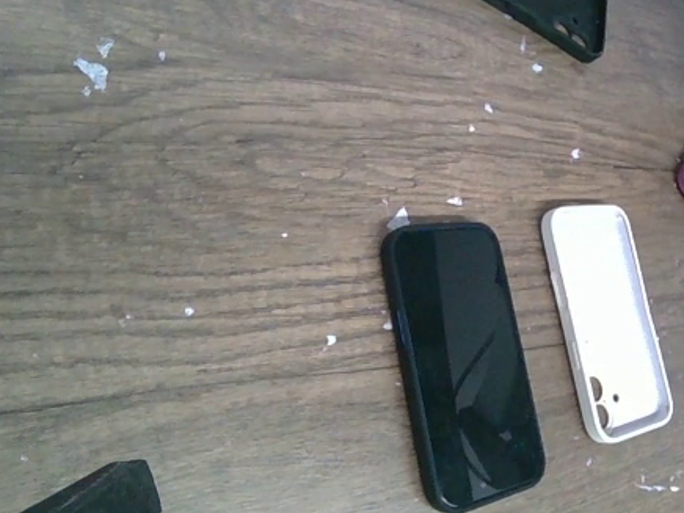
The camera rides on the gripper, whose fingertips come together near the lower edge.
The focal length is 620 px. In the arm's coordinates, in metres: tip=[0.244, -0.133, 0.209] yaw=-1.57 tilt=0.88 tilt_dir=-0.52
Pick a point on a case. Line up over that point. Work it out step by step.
Case: pixel (606, 320)
Spot straight below the gripper: (194, 473)
Gap right in the image ~ 0.251 m
Gap up in the image ~ 0.093 m
Image right, in the arm's axes = (cos(yaw), sin(yaw)) = (cos(-1.57), sin(-1.57)) = (0.001, -1.000)
Image up, in the arm's axes = (-sin(yaw), cos(yaw)) = (1.000, 0.001)
Move = gap right * image right + gap up * image up = 0.251 * (0.001, -1.000) + 0.093 * (1.000, 0.001) = (0.093, -0.251) m
Target = tip + move = (0.244, -0.133) + (0.093, -0.251) = (0.337, -0.384) m
Length of the move = sqrt(0.093**2 + (-0.251)**2) = 0.268 m
Lined up before moving (within 0.02 m)? 0.268 >= 0.02, so no
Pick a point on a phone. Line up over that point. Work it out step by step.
Phone: pixel (462, 358)
Spot straight below the gripper: (194, 473)
Gap right in the image ~ 0.130 m
Gap up in the image ~ 0.058 m
Image right, in the arm's axes = (cos(yaw), sin(yaw)) = (cos(-1.57), sin(-1.57)) = (0.001, -1.000)
Image up, in the arm's axes = (-sin(yaw), cos(yaw)) = (1.000, 0.001)
Move = gap right * image right + gap up * image up = 0.130 * (0.001, -1.000) + 0.058 * (1.000, 0.001) = (0.058, -0.130) m
Target = tip + move = (0.244, -0.133) + (0.058, -0.130) = (0.302, -0.263) m
Length of the move = sqrt(0.058**2 + (-0.130)**2) = 0.142 m
Lined up before moving (within 0.02 m)? 0.142 >= 0.02, so no
